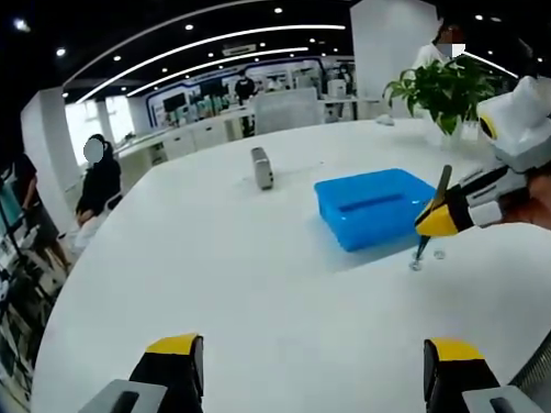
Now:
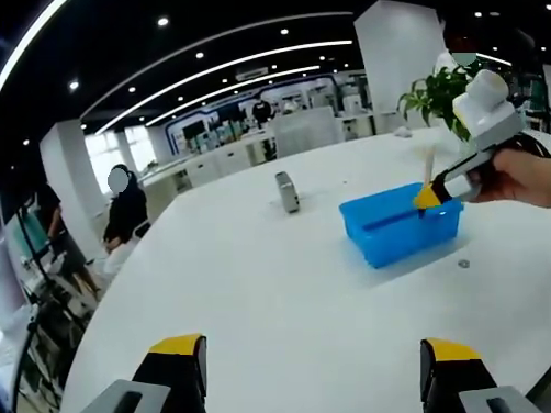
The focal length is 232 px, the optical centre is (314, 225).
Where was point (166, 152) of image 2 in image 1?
[144, 123]
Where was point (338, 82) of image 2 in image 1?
[325, 66]
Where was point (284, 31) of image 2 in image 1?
[278, 10]
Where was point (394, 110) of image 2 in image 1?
[379, 97]
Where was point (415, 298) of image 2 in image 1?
[387, 285]
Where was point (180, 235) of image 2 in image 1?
[150, 208]
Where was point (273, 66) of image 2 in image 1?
[262, 44]
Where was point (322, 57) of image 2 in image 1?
[312, 40]
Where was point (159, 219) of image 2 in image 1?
[131, 191]
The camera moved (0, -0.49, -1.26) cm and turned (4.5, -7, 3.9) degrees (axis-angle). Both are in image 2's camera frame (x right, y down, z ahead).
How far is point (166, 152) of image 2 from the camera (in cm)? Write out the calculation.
Same point in image 1: (144, 123)
Lens distortion: too large to triangulate
Depth ≈ 485.4 cm
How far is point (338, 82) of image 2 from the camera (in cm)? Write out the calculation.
Same point in image 1: (325, 66)
Lens distortion: too large to triangulate
Depth ≈ 457.5 cm
